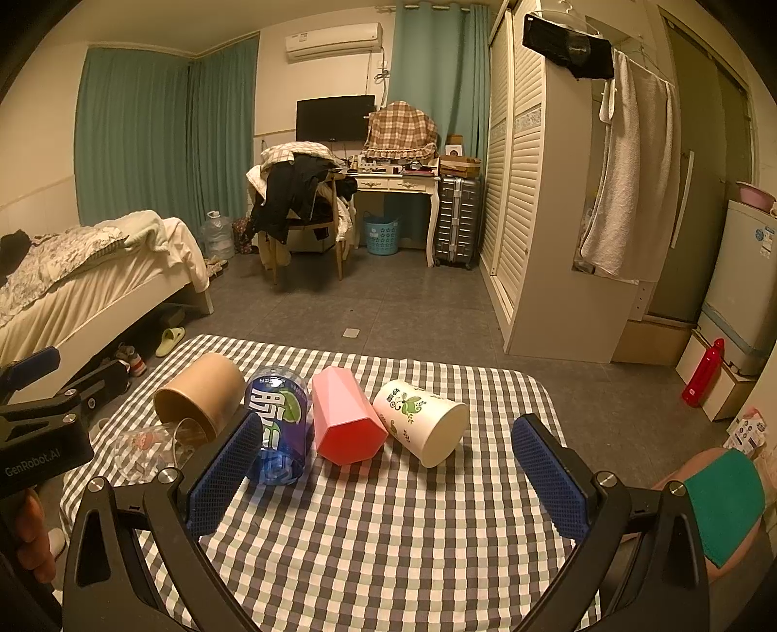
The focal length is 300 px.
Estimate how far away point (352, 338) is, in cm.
140.1
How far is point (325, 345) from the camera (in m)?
1.340
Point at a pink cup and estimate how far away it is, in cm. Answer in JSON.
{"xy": [352, 433], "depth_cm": 25.3}
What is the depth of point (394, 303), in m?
1.722
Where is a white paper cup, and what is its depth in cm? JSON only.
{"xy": [430, 424], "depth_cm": 24.6}
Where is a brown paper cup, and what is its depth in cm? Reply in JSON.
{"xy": [206, 391], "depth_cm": 24.9}
